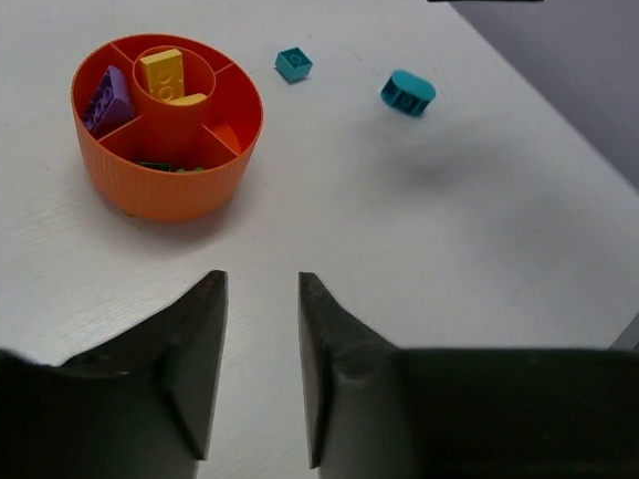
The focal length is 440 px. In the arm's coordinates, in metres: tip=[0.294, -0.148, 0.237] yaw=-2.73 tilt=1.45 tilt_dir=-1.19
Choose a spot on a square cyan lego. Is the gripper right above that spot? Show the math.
Square cyan lego: pixel (293, 64)
Spot straight below the gripper: (190, 401)
Offset right in the picture: about 0.076 m
Offset up in the picture: about 0.384 m
Picture right, in the arm's axes = (cos(yaw), sin(yaw)) = (cos(-2.73), sin(-2.73)) = (-0.916, -0.400)
Picture up, in the arm's axes = (-sin(yaw), cos(yaw)) = (0.400, -0.916)
Move = offset right * picture right + offset up * picture up = 0.076 * (-0.916, -0.400) + 0.384 * (0.400, -0.916) = (0.084, -0.382) m
Goal = tip + move = (0.294, -0.148) + (0.084, -0.382) = (0.378, -0.530) m
Distance to move = sqrt(0.084^2 + (-0.382)^2) = 0.391 m
Lined up (within 0.02 m)? 0.391 >= 0.02, so no
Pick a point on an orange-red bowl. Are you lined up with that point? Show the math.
Orange-red bowl: pixel (169, 188)
Spot straight below the gripper: (190, 401)
Offset right in the picture: about -0.041 m
Offset up in the picture: about 0.137 m
Picture right, in the arm's axes = (cos(yaw), sin(yaw)) = (cos(-2.73), sin(-2.73)) = (-0.916, -0.400)
Picture up, in the arm's axes = (-sin(yaw), cos(yaw)) = (0.400, -0.916)
Move = offset right * picture right + offset up * picture up = -0.041 * (-0.916, -0.400) + 0.137 * (0.400, -0.916) = (0.092, -0.109) m
Goal = tip + move = (0.294, -0.148) + (0.092, -0.109) = (0.386, -0.257) m
Distance to move = sqrt(0.092^2 + (-0.109)^2) = 0.143 m
Lined up (within 0.02 m)? 0.143 >= 0.02, so no
